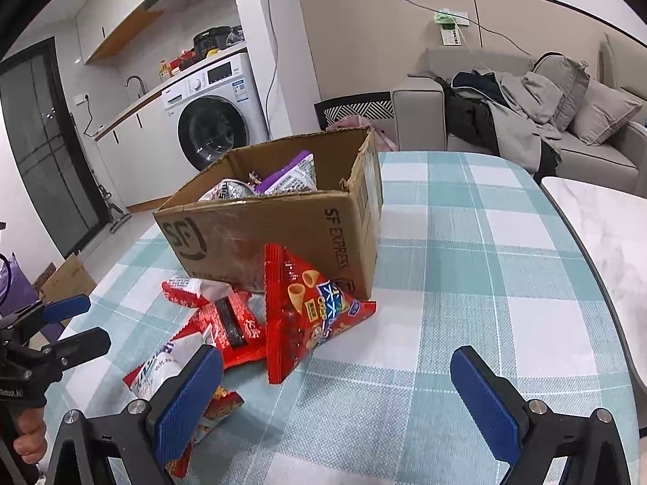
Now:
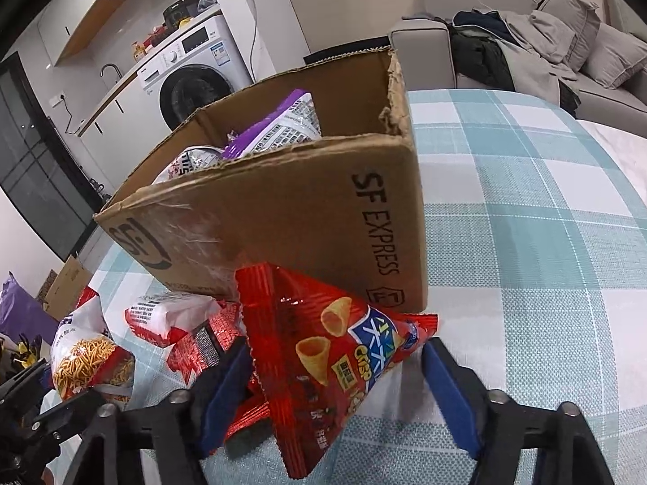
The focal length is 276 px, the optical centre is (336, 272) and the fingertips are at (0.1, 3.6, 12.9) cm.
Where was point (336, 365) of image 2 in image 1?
[307, 302]
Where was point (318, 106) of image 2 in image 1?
[316, 165]
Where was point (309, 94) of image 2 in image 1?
[311, 155]
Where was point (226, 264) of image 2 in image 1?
[248, 258]
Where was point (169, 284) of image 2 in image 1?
[195, 274]
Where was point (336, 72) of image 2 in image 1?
[331, 142]
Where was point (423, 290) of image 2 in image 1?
[366, 284]
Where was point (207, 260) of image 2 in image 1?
[235, 253]
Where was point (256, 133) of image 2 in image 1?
[275, 179]
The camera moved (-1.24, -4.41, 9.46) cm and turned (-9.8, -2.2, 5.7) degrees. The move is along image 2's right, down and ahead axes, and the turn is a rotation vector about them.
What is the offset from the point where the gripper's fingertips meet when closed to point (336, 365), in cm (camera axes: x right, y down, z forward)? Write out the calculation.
Match in image 1: (307, 302)
Lens distortion: small
With the camera's turn undone = (307, 302) rotated by (9.8, 2.2, -5.7) degrees = (319, 257)
Parallax in y = 257 - 365 = -108 px
Pixels from centre = 257 - 272 = -15 px
Depth = (focal length * move down - pixels from centre * move ahead) / parallax = (276 * (-4.41) - (-15) * 9.46) / (-108) = (-1217.16 - (-141.9)) / (-108) = -1075.26 / (-108) = 10.0 cm
Right of the camera = (x - centre x) * depth / focal length = (336 - 336) * 10.0 / 276 = 0.0 cm
Down from the camera = (y - centre y) * depth / focal length = (365 - 272) * 10.0 / 276 = 3.4 cm
From the fingertips = (right, down, depth) - fingertips = (0.0, 3.4, 10.0) - (0.1, 3.6, 12.9) = (-0.1, -0.2, -2.9) cm
Between the fingers? maybe
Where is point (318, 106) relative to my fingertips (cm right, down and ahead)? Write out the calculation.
Match in image 1: (316, 165)
Lens distortion: too large to triangulate
Depth ~ 22.2 cm
Right of the camera ~ -1.7 cm
Down from the camera ~ -15.5 cm
From the fingertips = (right, down, depth) - fingertips = (-1.7, -15.5, 22.2) - (0.1, 3.6, 12.9) = (-1.8, -19.1, 9.3) cm
Between the fingers? no
